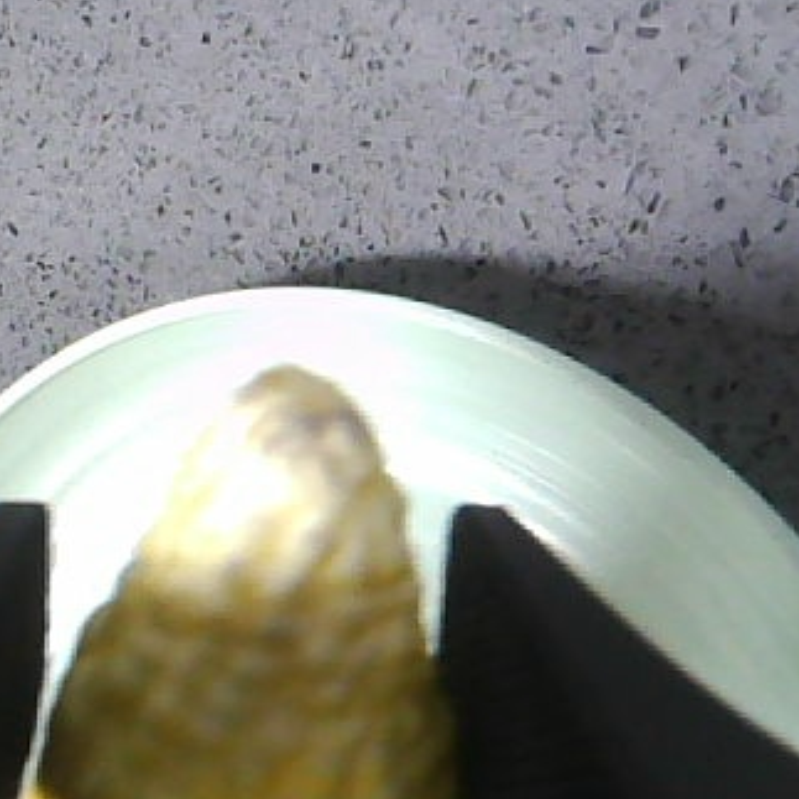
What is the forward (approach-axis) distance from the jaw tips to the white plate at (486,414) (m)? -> Approximately 0.07 m.
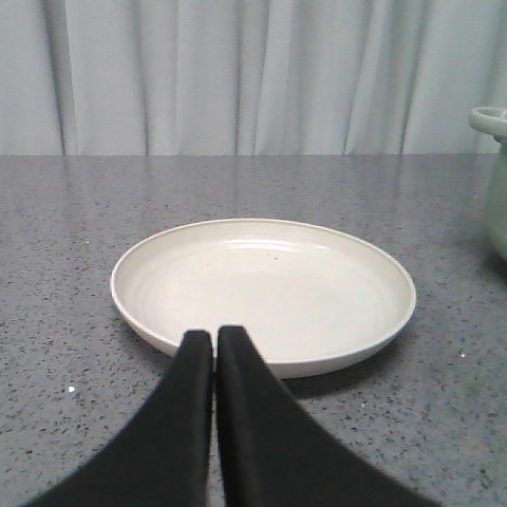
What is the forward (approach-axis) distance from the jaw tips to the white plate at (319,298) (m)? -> Approximately 0.22 m.
